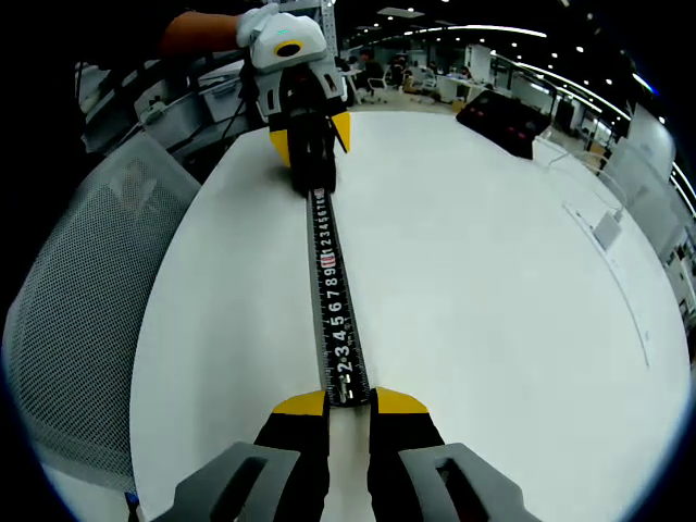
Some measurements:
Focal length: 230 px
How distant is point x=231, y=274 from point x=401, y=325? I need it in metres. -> approximately 0.145 m
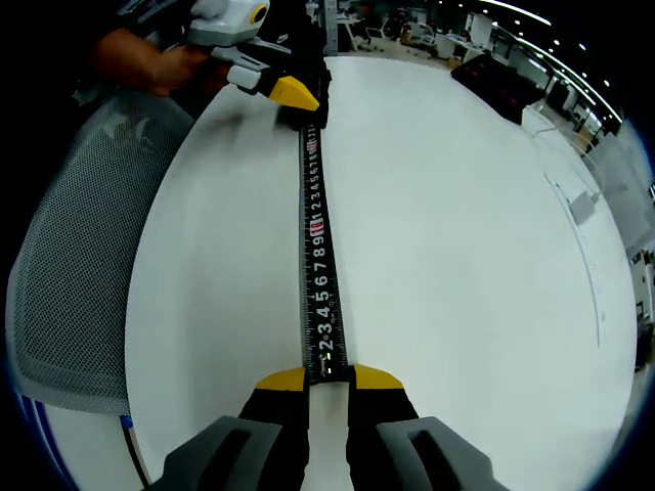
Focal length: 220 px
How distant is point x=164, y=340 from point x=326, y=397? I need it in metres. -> approximately 0.134 m
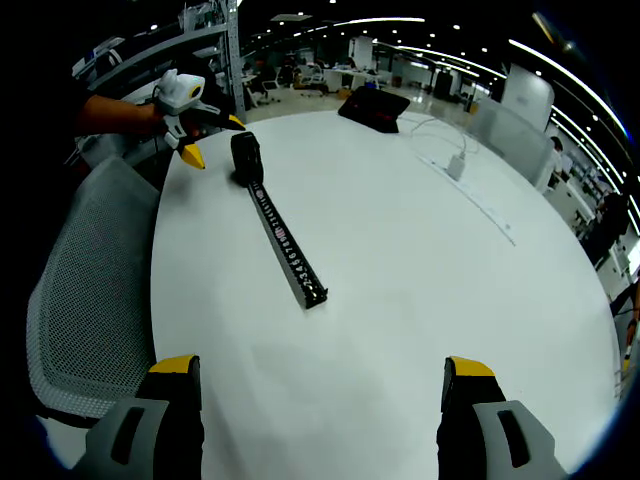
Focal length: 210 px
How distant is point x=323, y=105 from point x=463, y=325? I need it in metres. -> approximately 3.620 m
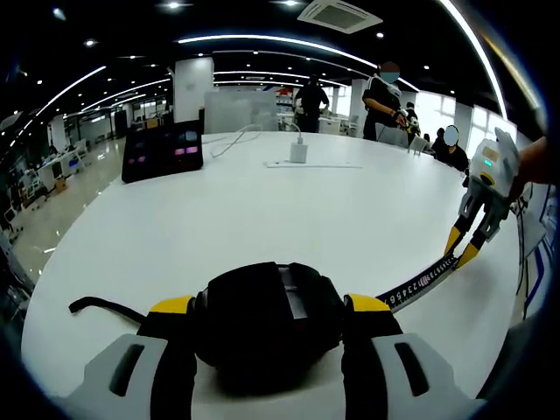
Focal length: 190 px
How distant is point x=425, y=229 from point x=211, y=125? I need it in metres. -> approximately 1.137 m
